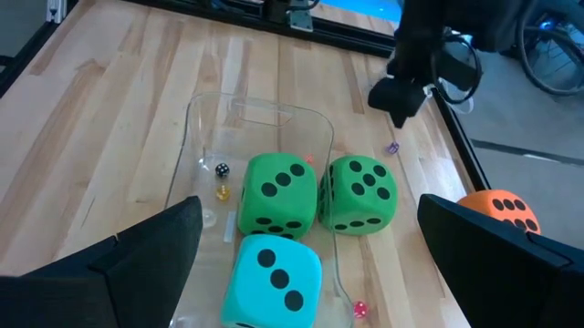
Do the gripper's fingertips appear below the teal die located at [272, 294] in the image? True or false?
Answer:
false
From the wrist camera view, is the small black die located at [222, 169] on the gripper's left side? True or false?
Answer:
true
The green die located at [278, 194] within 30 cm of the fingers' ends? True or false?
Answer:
true
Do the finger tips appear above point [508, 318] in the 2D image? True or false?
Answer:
true
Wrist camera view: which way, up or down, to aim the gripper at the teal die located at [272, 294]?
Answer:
down
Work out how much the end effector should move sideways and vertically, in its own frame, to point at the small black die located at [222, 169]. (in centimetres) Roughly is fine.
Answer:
left by 10 cm, down by 9 cm
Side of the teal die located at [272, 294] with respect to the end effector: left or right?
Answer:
left
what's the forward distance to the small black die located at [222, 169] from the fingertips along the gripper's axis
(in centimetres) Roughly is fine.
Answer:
26 cm
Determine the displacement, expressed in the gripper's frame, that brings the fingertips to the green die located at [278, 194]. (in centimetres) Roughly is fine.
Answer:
left by 2 cm, down by 8 cm, forward by 18 cm
